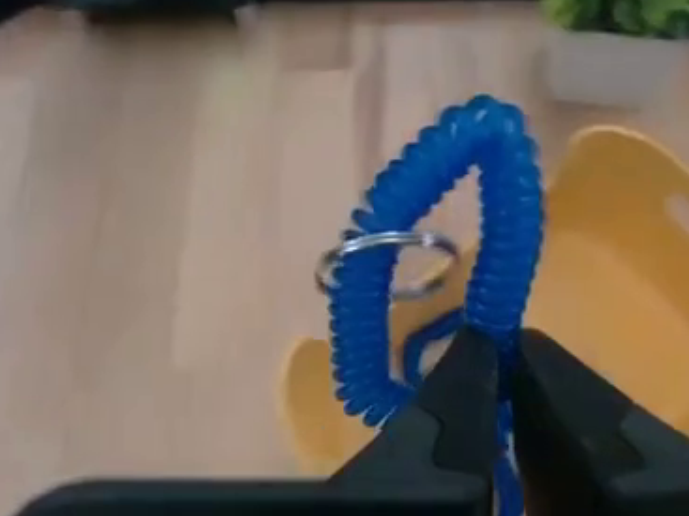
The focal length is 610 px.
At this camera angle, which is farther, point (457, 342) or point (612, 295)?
point (612, 295)

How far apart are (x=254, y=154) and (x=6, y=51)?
0.542 feet

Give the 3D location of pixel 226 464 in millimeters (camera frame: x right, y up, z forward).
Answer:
(-54, -96, 293)

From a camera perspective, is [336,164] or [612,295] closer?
[612,295]

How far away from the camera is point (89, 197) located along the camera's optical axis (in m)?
0.35

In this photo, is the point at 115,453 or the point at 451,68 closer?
the point at 115,453

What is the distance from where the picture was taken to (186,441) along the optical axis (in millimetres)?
298

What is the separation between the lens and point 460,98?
1.201 feet

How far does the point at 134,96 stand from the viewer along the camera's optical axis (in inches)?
14.76

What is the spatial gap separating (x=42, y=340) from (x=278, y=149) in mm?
154

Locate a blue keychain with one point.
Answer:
[462,227]

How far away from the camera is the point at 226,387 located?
0.31 metres

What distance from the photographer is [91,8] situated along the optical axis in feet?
1.26

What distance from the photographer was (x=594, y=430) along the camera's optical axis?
0.06 meters

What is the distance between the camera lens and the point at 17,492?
0.29 metres

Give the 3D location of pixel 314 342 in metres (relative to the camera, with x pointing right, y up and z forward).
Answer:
(-0.011, -0.033, 0.241)

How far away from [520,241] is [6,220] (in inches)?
12.73

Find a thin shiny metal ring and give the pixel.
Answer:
(387, 239)

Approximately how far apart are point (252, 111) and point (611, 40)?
0.21 metres
